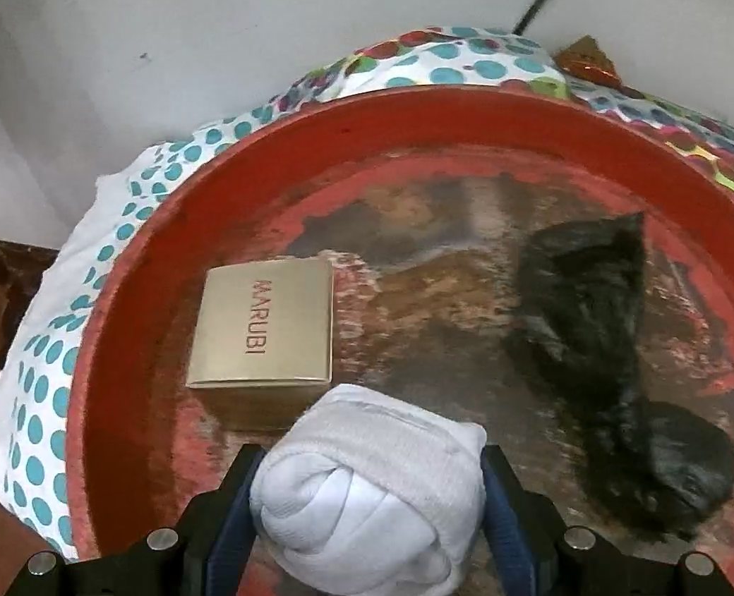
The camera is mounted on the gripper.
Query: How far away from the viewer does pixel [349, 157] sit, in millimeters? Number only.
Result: 238
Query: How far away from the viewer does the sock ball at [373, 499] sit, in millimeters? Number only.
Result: 83
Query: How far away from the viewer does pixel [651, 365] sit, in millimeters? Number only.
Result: 159
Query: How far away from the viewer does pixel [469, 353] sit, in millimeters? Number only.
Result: 168
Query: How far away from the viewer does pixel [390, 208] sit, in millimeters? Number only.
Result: 219
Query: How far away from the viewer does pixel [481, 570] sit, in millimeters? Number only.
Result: 118
